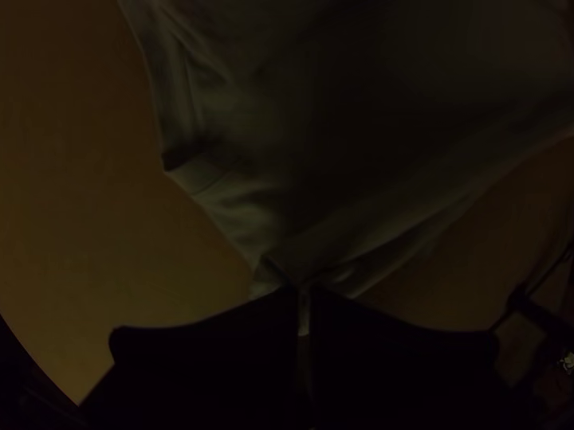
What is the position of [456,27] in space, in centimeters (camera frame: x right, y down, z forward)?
(12.9, -14.9, 14.6)

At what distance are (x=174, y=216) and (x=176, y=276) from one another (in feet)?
0.15

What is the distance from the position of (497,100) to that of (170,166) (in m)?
0.26

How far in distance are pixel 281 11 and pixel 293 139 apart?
0.283 ft

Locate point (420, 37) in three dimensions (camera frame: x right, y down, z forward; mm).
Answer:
(92, -127, 148)

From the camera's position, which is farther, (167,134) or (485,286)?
(485,286)

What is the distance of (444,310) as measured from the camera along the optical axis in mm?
250

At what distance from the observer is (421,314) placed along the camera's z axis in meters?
0.24

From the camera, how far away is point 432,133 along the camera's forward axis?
0.547 feet

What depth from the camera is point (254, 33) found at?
0.14m

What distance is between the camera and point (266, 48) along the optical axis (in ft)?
0.50

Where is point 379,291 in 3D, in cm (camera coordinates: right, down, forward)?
(7.7, 6.4, 21.6)

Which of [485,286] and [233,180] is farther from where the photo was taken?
[485,286]

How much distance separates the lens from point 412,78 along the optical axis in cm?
15.6

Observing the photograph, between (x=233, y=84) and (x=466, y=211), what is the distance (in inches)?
8.99

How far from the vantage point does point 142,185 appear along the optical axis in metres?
0.17

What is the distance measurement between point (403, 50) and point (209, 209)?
0.17 meters

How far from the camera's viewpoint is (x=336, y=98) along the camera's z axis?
154 millimetres

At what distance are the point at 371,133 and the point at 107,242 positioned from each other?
0.20m

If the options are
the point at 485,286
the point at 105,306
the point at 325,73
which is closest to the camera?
the point at 325,73

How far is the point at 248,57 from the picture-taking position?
153mm

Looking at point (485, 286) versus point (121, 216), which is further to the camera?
point (485, 286)

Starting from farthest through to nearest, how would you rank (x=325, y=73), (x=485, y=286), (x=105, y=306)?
(x=485, y=286) → (x=105, y=306) → (x=325, y=73)
